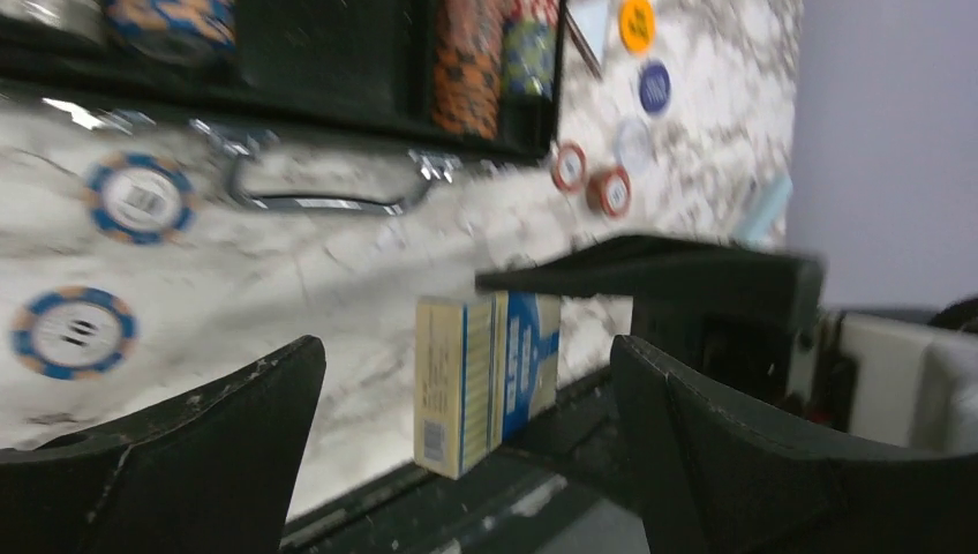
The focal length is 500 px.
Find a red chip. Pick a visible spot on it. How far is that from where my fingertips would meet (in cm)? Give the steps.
Where the fingertips would meet: pixel (468, 346), depth ≈ 14.9 cm
Red chip: pixel (609, 187), depth ≈ 40.8 cm
Forward = object depth − fingertip depth = 40.8 − 14.9 = 25.9 cm
Right of the fingertips ≈ 10.2 cm
Down from the fingertips ≈ -9.7 cm
Total distance = √(forward² + right² + down²) = √(25.9² + 10.2² + (-9.7)²) = 29.5 cm
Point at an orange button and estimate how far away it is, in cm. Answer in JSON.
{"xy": [630, 22], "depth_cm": 42.3}
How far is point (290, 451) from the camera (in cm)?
12.2
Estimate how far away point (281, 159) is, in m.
0.26
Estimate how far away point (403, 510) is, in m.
0.34
